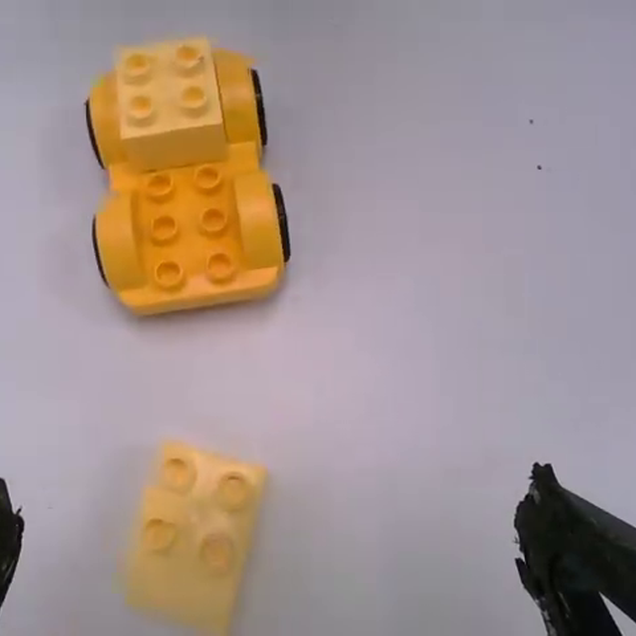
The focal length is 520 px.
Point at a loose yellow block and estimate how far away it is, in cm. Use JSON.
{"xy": [190, 542], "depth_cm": 13.9}
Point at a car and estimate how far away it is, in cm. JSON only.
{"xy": [257, 216], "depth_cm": 15.5}
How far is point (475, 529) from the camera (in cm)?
15.4
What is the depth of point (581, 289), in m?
0.175
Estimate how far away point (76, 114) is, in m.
0.207
